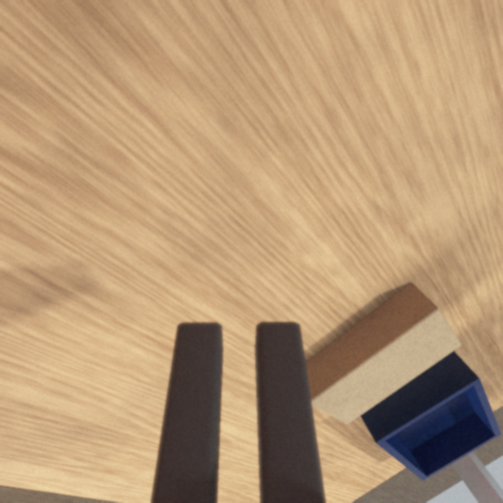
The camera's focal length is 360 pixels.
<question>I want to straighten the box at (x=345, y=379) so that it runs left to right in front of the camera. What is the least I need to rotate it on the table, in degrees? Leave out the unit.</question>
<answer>39</answer>
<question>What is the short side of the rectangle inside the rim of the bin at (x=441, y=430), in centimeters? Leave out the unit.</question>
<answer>7.8</answer>
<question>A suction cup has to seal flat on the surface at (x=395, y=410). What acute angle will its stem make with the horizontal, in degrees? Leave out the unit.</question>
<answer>0</answer>
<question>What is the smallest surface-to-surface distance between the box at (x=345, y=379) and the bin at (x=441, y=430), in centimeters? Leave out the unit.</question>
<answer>3.7</answer>
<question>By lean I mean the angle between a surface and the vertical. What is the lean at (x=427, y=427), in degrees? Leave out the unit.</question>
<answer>90</answer>
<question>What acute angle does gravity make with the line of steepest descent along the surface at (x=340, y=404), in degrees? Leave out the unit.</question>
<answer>90</answer>
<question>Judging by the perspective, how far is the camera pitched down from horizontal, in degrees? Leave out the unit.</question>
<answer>51</answer>
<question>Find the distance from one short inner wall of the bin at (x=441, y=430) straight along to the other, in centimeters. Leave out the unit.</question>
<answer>13.8</answer>
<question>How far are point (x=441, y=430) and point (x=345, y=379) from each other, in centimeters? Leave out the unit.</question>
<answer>23.3</answer>
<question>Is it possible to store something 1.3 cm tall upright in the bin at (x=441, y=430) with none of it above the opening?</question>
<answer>yes</answer>
